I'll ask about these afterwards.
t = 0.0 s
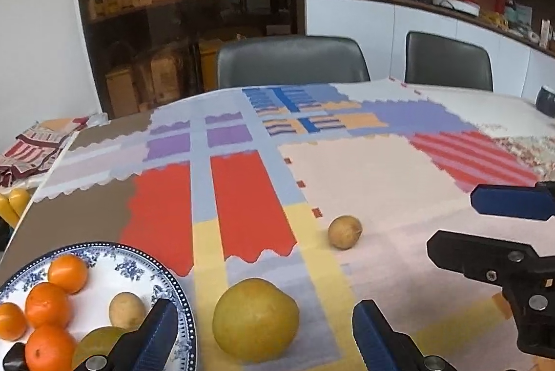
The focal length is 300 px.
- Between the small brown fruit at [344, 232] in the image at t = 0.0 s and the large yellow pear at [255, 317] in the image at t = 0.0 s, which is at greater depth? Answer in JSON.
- {"value": "small brown fruit"}
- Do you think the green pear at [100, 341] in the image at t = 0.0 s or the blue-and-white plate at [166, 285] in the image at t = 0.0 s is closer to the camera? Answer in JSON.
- {"value": "green pear"}
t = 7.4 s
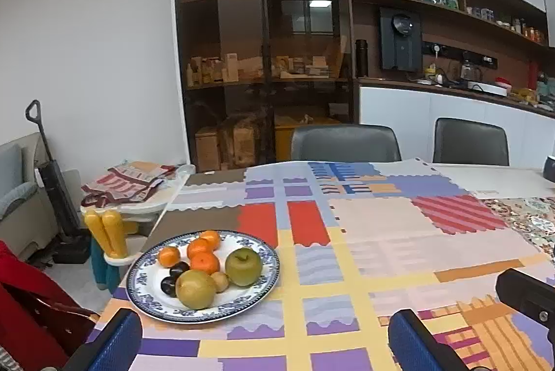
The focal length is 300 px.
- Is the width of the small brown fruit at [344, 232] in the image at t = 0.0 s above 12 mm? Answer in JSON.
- {"value": true}
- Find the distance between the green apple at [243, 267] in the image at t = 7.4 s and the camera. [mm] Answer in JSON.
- {"value_mm": 363}
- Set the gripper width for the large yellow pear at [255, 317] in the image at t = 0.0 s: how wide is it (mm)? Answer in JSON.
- {"value_mm": 48}
